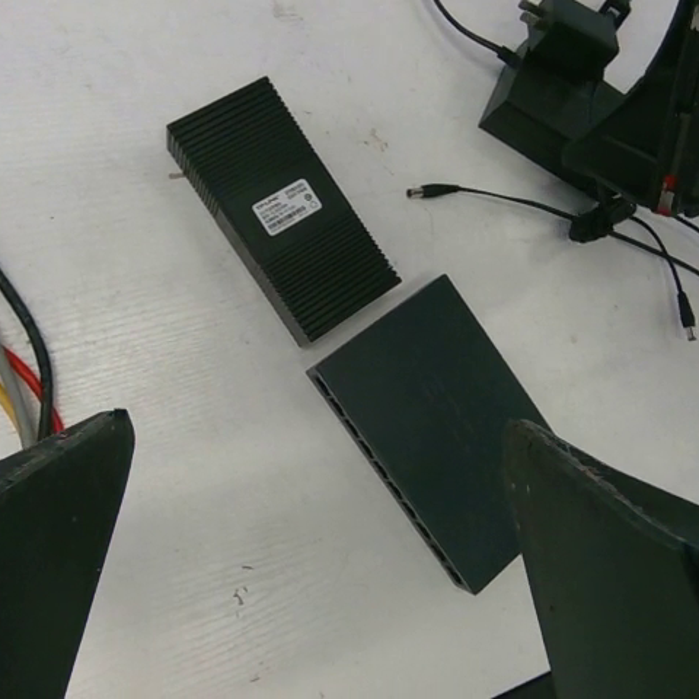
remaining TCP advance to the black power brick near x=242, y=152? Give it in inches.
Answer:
8.9 inches
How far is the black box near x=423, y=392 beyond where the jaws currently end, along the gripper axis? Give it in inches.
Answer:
5.2 inches
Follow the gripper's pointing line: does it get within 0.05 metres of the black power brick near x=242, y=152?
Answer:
No
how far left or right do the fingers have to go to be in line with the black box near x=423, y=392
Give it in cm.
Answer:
5.3 centimetres right
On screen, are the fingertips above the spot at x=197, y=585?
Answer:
Yes
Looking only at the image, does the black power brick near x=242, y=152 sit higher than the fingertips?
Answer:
Yes
